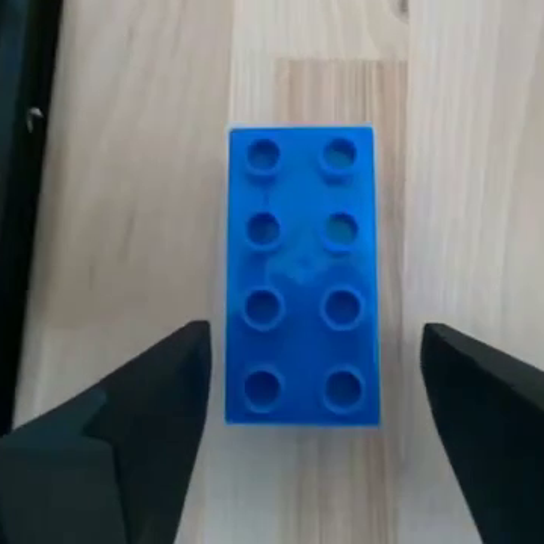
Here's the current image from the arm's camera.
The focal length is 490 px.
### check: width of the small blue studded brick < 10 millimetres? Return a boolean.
False

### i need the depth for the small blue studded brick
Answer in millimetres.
Approximately 99 millimetres.

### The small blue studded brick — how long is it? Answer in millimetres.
Approximately 60 millimetres.

